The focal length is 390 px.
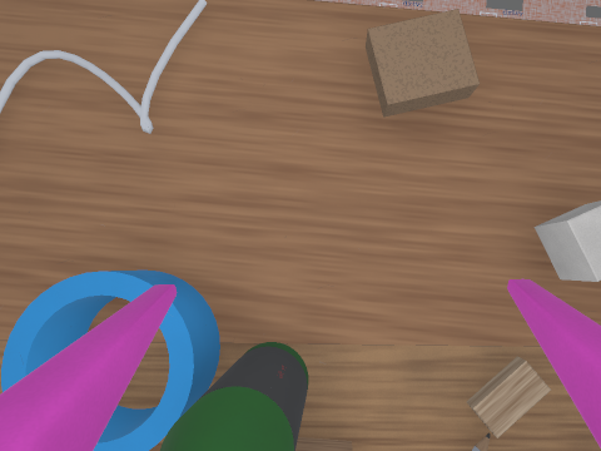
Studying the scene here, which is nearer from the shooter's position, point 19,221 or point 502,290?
point 502,290

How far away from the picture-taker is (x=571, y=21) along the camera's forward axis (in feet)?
3.186

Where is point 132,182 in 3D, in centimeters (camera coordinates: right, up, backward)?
(-11.4, 3.0, -27.7)

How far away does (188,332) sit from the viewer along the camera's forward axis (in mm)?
213

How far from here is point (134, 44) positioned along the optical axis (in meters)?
0.287

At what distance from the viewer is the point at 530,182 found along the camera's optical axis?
0.830ft

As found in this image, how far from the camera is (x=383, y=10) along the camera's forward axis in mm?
274

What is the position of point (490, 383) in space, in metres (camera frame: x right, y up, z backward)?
(0.121, -0.101, -0.237)

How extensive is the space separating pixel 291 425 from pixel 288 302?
4.06 inches

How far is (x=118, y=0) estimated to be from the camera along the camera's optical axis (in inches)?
11.49

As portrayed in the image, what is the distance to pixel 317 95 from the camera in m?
0.272

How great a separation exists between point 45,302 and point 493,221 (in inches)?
10.76

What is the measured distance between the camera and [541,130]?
0.839 ft

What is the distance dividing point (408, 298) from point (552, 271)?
99 millimetres

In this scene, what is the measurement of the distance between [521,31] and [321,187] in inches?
7.19
